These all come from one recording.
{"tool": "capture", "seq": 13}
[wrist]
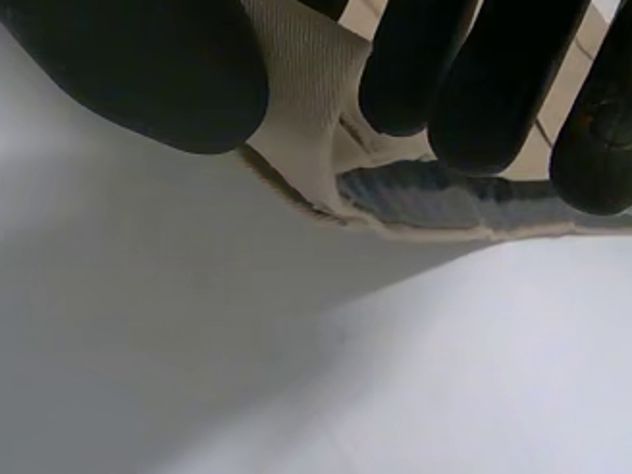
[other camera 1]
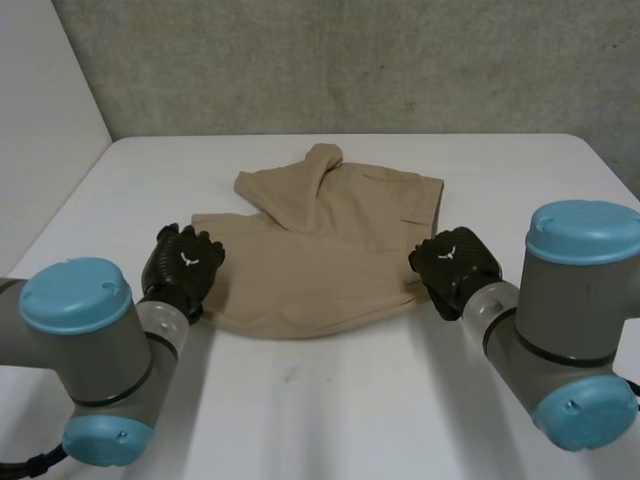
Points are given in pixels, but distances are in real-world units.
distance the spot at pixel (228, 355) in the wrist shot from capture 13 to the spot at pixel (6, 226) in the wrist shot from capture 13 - 2.4in
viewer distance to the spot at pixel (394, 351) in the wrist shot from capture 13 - 9.1in
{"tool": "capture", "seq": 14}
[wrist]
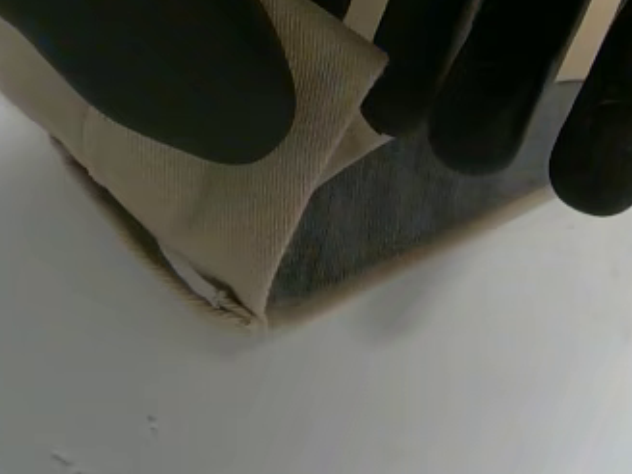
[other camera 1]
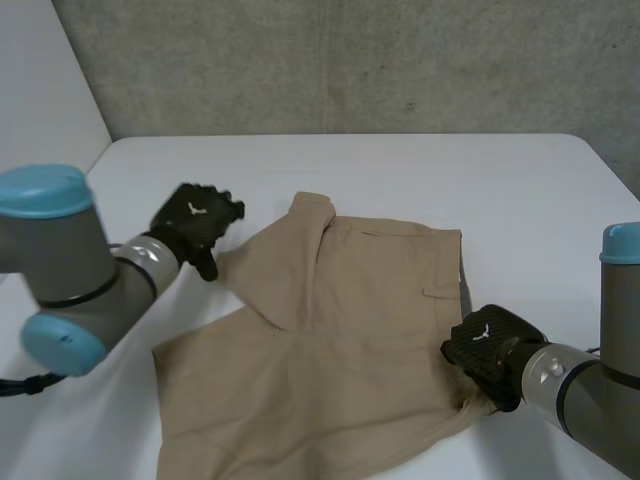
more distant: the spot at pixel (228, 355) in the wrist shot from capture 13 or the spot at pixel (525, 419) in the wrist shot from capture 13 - The spot at pixel (525, 419) in the wrist shot from capture 13
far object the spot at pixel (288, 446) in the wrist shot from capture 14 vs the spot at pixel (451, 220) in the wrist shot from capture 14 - The spot at pixel (451, 220) in the wrist shot from capture 14
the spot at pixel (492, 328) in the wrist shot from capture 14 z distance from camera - 7.3in
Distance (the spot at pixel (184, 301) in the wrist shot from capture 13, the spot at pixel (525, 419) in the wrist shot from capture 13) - 4.9in
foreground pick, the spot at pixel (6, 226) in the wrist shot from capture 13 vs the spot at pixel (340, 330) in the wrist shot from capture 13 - The spot at pixel (6, 226) in the wrist shot from capture 13
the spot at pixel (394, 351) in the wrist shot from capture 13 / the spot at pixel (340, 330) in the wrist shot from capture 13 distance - 0.8in
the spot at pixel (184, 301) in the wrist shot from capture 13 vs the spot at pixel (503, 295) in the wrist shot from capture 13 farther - The spot at pixel (503, 295) in the wrist shot from capture 13
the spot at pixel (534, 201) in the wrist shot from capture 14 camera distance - 7.9in
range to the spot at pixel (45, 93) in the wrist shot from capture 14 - 5.9in
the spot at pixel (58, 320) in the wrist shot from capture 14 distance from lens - 6.0in
